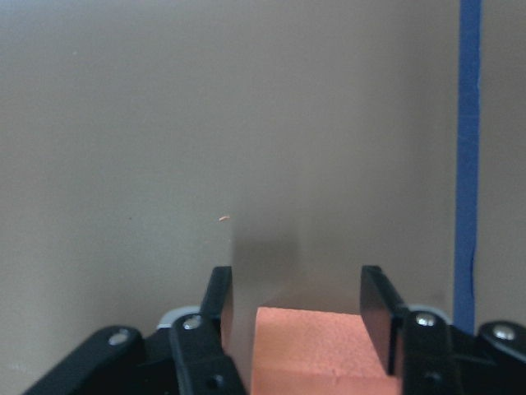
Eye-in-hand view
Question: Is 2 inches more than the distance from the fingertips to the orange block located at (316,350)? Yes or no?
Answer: yes

